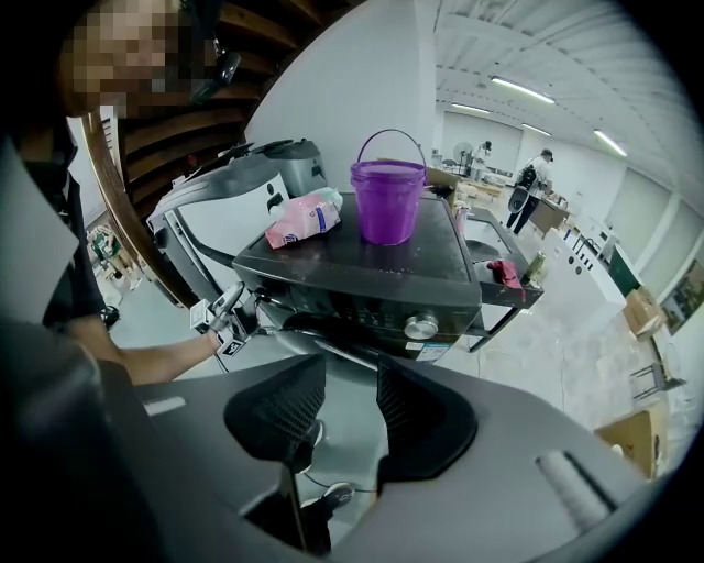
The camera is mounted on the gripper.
depth of the pink bag at (x=303, y=219)
(in cm) Just the number.
38.6
Pixel (x=421, y=198) and pixel (x=347, y=313): which of them is farther from the lens?
pixel (x=421, y=198)
I'd like the distance from the camera to the purple bucket at (x=386, y=198). (in cm) Just the number.
30.6
What's the distance to pixel (x=268, y=198) from the camera position, in cm? Just the number.
65.6
Quick one: how much further out is pixel (x=253, y=169) than pixel (x=210, y=175), in cm? Just the number.
11.1
